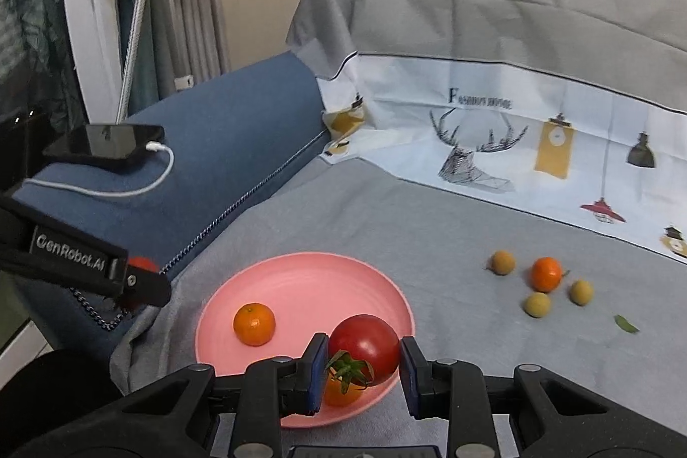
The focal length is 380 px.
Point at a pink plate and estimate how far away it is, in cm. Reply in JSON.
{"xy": [311, 292], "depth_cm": 39.0}
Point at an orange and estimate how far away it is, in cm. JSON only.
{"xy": [255, 324], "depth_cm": 32.9}
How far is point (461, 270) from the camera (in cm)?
43.1
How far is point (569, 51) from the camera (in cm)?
51.6
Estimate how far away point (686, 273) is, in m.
0.398
